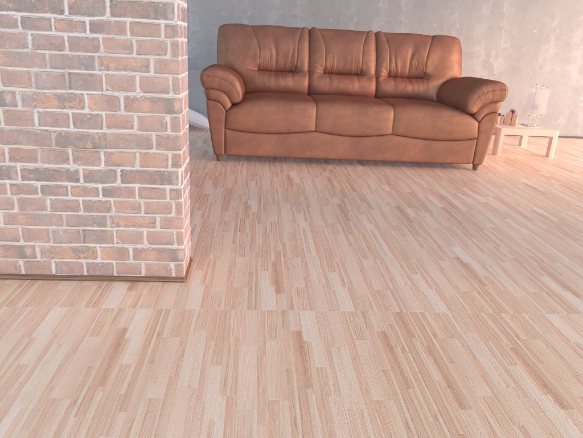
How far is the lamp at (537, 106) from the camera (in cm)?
451.4
